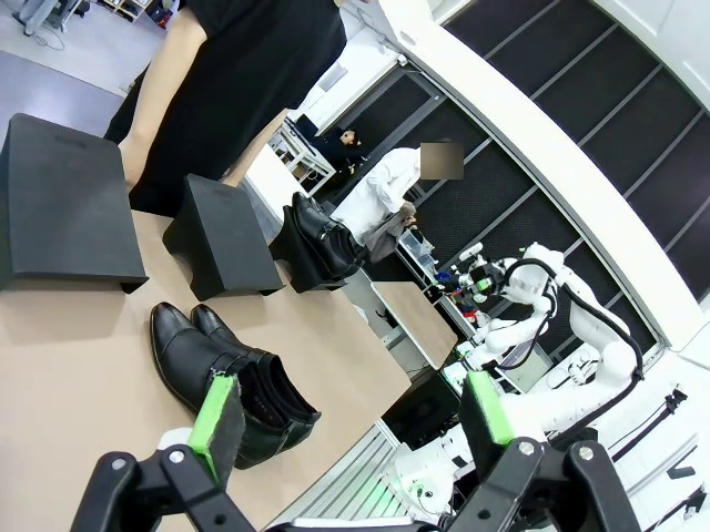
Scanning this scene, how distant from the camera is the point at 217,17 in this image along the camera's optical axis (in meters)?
0.602

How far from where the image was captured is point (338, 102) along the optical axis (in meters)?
4.774

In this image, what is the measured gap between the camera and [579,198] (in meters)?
3.748

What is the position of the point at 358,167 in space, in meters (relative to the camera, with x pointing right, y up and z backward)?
(0.056, 1.312, -4.954)

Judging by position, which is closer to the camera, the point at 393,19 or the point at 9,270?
the point at 9,270

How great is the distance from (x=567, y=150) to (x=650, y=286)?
1.709 metres

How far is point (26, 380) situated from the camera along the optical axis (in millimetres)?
313

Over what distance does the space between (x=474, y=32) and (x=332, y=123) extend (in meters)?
2.154

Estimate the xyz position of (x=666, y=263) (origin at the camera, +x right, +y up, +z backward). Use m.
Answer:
(3.255, 0.092, -3.311)

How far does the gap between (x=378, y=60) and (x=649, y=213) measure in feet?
12.012

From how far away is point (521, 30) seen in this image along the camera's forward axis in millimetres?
3899

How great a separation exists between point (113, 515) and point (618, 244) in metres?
4.486

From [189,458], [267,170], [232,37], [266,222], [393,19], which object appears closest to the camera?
[189,458]

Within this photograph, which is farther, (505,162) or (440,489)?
(505,162)

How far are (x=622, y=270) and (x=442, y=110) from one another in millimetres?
2819

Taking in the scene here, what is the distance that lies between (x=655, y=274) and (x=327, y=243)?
3.926m

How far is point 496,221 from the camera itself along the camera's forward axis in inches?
173.06

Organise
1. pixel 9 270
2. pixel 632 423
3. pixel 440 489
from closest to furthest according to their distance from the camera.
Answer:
pixel 9 270, pixel 440 489, pixel 632 423

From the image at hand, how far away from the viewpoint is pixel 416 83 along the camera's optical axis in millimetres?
4694

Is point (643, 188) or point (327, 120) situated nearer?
point (643, 188)

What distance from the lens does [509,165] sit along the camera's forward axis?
431.4cm

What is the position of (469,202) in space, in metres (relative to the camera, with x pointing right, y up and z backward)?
(1.344, 0.814, -4.515)

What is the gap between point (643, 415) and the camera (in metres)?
2.806
